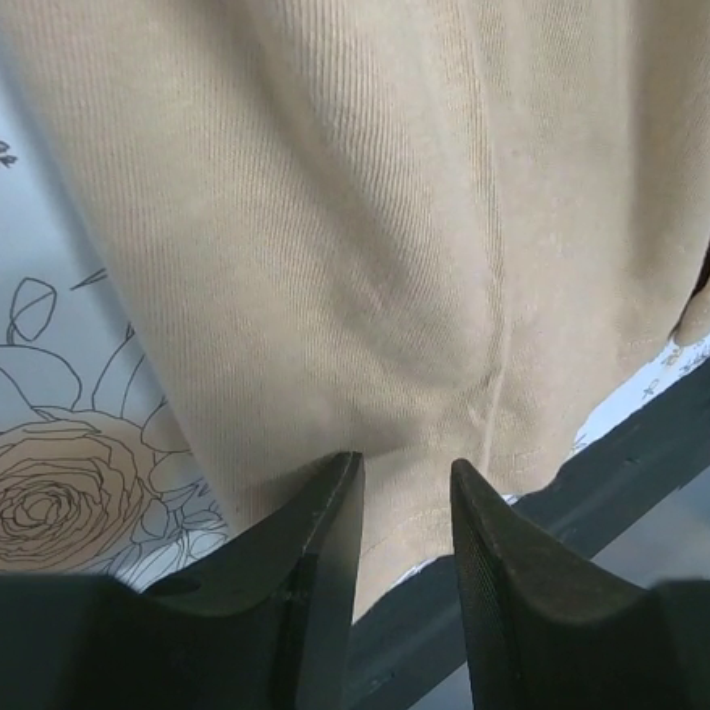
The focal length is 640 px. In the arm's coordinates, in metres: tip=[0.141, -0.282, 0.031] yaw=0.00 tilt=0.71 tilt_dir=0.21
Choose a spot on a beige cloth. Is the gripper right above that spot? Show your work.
Beige cloth: at (405, 227)
Spot straight below the gripper: (379, 449)
Error right in the image ≈ 0.003 m
Error up in the image ≈ 0.061 m
Image right, in the arm's axes = (cos(yaw), sin(yaw)) = (cos(0.00), sin(0.00)) = (1.000, 0.000)
Image up, in the arm's axes = (-sin(yaw), cos(yaw)) = (0.000, 1.000)
Move = error right × image right + error up × image up = 0.003 × (1.000, 0.000) + 0.061 × (0.000, 1.000) = (0.003, 0.061) m
Goal = tip + move = (0.141, -0.282) + (0.003, 0.061) = (0.144, -0.221) m
Length of the move = √(0.003² + 0.061²) = 0.061 m
Lined up (within 0.02 m)? 0.061 ≥ 0.02, so no
